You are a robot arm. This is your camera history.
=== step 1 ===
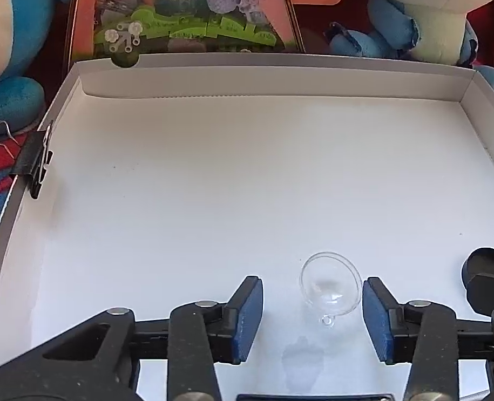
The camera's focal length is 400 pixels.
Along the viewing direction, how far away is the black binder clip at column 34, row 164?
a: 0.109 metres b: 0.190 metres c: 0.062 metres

b

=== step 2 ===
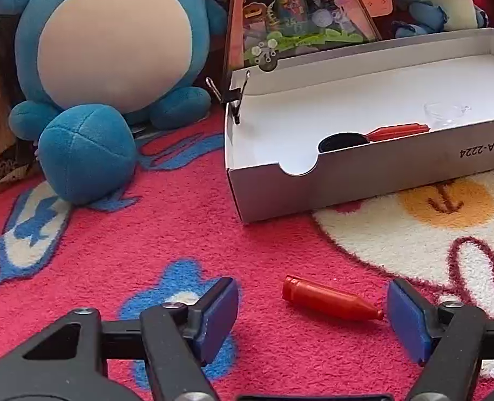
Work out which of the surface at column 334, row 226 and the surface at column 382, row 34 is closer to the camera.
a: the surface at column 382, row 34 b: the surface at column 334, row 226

b

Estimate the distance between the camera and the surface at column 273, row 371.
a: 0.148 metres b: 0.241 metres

a

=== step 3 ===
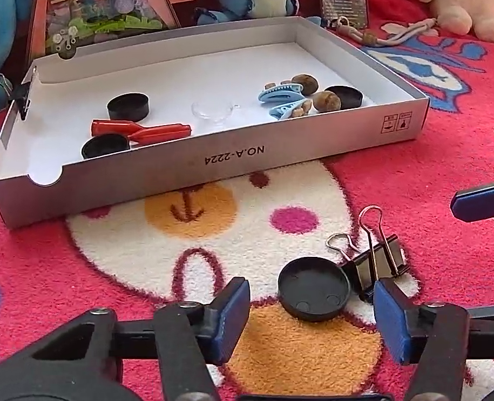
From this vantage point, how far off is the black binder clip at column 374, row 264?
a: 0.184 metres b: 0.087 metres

a

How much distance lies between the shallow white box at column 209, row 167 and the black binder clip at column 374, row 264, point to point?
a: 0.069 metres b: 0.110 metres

b

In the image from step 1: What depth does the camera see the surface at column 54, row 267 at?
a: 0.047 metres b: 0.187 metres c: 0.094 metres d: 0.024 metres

b

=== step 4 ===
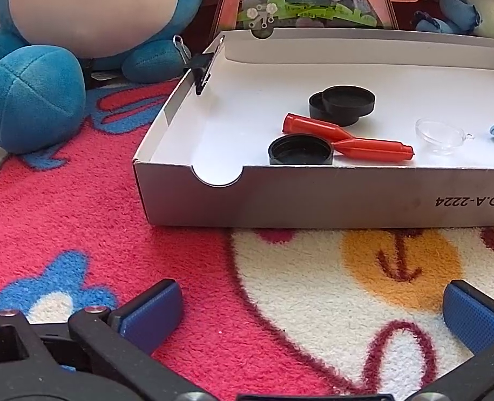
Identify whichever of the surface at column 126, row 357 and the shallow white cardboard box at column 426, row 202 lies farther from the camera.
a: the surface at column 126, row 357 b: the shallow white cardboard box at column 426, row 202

b

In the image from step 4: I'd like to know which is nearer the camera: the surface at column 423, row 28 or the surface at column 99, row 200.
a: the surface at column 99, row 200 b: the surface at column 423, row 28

a

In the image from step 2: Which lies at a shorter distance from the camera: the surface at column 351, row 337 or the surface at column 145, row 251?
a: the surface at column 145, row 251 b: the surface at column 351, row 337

b

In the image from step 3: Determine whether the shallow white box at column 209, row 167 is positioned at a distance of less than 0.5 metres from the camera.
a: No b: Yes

b

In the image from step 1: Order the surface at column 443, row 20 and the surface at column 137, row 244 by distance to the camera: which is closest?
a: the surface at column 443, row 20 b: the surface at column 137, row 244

b

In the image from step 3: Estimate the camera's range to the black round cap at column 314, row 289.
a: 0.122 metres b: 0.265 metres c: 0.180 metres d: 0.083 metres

c

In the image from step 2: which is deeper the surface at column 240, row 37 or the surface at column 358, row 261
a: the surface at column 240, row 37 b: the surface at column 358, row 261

a

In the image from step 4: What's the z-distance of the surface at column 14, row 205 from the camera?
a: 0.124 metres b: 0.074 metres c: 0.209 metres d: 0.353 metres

c

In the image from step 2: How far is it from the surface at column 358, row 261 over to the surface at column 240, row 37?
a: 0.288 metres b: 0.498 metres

a

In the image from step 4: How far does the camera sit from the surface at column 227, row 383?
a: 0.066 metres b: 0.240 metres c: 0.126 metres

c

